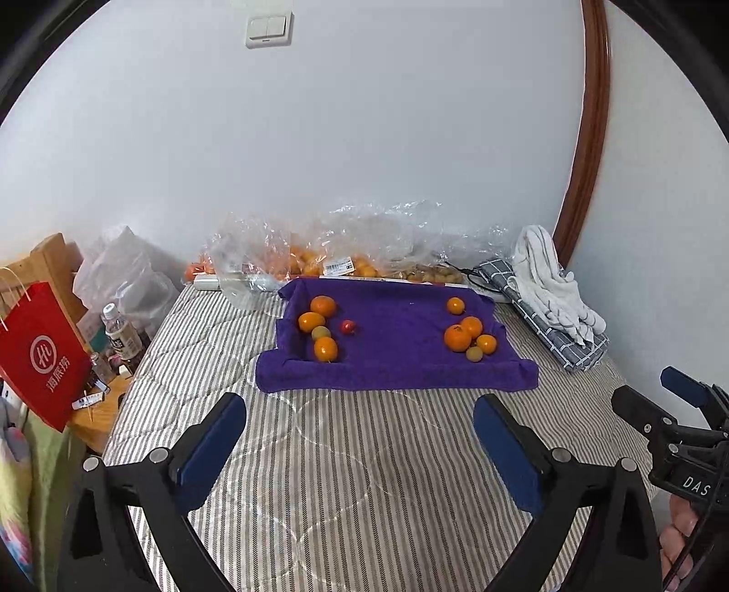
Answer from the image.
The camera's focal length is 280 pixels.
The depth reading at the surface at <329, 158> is 50 centimetres.
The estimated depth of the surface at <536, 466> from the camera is 6 centimetres.
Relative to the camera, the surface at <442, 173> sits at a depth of 54 centimetres.
